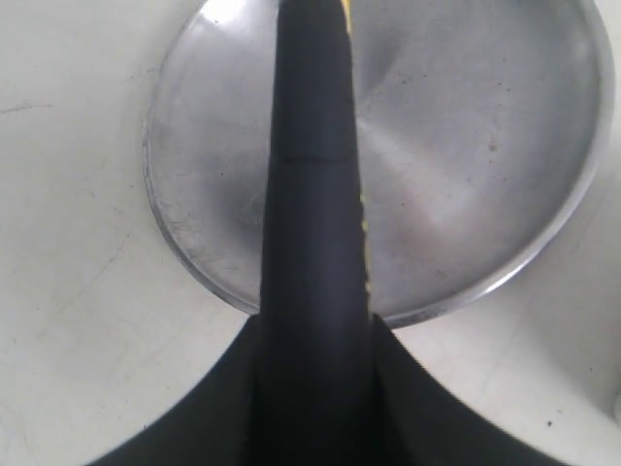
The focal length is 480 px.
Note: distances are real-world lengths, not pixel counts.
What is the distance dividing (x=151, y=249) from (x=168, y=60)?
9.6cm

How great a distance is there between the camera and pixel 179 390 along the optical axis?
0.685ft

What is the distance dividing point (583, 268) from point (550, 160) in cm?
4.0

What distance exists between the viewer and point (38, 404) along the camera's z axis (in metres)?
0.232

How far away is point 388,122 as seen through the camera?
21.1 centimetres

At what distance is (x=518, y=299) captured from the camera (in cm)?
17.5

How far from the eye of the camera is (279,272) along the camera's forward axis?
3.45 inches

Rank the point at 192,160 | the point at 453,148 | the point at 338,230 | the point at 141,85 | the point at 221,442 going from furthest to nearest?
the point at 141,85
the point at 192,160
the point at 453,148
the point at 338,230
the point at 221,442

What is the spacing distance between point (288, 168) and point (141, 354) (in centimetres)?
16.3

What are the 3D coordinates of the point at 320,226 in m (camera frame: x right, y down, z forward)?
(0.002, 0.002, 0.089)

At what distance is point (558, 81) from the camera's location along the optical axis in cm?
18.4

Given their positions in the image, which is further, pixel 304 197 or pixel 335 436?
pixel 304 197

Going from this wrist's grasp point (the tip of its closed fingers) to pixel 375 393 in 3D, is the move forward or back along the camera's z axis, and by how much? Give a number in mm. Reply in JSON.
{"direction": "back", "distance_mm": 39}

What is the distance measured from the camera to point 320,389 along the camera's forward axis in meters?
0.079

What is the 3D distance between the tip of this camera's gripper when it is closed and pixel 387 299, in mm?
67

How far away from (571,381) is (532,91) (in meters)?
0.108

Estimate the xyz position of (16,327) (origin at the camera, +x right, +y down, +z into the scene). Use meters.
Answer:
(-0.151, 0.058, 0.249)

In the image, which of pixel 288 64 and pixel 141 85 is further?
pixel 141 85

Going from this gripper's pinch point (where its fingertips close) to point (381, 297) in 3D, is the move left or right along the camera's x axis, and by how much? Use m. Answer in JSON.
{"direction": "right", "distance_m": 0.026}

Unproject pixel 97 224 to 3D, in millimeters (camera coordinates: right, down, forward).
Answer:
(-110, 5, 251)

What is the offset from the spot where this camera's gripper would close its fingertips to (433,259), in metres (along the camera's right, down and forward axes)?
(0.046, -0.017, 0.063)

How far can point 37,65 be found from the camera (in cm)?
30.7

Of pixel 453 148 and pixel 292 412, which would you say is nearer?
pixel 292 412

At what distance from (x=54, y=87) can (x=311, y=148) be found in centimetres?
26.1

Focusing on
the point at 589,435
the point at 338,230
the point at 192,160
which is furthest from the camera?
the point at 192,160

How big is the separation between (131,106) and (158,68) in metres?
0.026

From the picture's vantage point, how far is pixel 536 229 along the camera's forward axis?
0.167m
